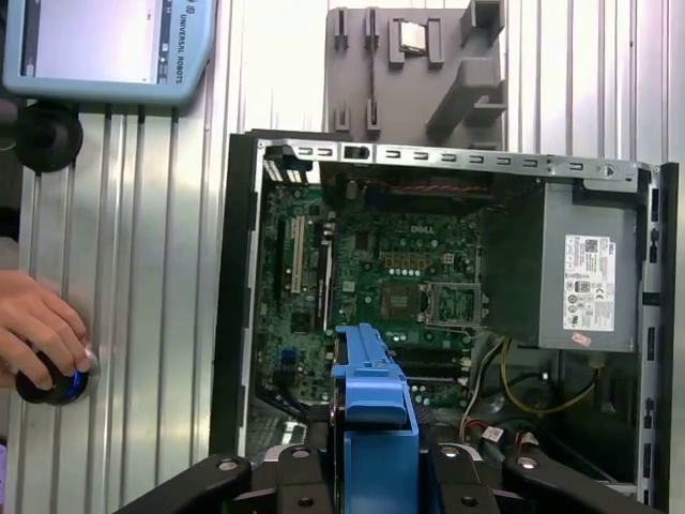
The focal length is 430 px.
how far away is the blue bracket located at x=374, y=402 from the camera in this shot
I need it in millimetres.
123 mm
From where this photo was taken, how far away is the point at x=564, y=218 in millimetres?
348 mm
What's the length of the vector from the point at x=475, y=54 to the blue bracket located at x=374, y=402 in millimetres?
507 mm
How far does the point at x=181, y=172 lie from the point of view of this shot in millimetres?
506 mm
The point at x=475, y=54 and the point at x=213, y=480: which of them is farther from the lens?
the point at x=475, y=54
